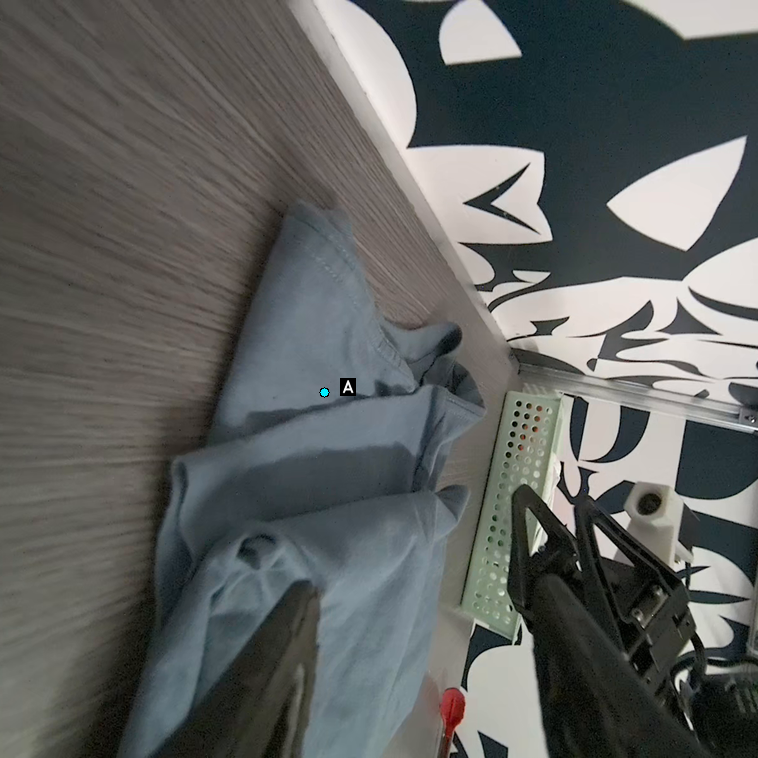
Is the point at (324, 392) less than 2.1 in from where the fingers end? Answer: no
